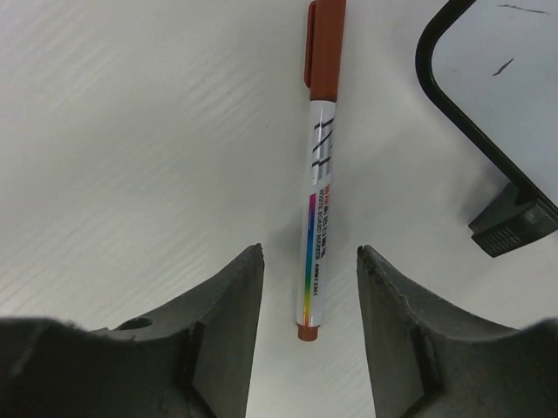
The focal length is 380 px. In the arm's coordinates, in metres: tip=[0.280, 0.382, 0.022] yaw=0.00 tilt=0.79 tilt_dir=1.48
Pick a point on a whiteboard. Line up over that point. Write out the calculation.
Whiteboard: pixel (557, 70)
Spot straight below the gripper: (307, 249)
Gap right in the picture ≈ 0.070 m
Gap up in the picture ≈ 0.062 m
Picture right, in the arm's axes = (cos(yaw), sin(yaw)) = (cos(0.00), sin(0.00)) = (1.000, 0.000)
Picture up, in the arm's axes = (-sin(yaw), cos(yaw)) = (0.000, 1.000)
Move = gap right · picture right + gap up · picture up = 0.070 · (1.000, 0.000) + 0.062 · (0.000, 1.000) = (0.070, 0.062) m
Target = tip + move = (0.280, 0.382) + (0.070, 0.062) = (0.350, 0.444) m
Distance to move = √(0.070² + 0.062²) = 0.094 m
Lined up before the move (within 0.02 m)? 0.094 ≥ 0.02, so no
